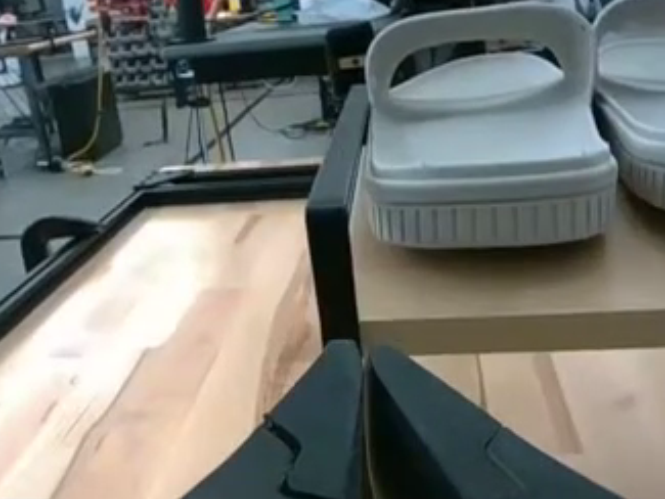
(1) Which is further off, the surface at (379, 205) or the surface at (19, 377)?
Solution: The surface at (19, 377).
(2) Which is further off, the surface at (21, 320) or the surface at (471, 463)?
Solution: The surface at (21, 320).
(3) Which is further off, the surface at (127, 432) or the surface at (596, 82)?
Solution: The surface at (127, 432).
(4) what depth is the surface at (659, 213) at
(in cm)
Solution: Roughly 23.3 cm.
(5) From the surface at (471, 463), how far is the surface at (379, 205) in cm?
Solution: Roughly 14.6 cm.
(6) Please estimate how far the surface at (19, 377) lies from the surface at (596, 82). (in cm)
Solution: Roughly 34.8 cm.
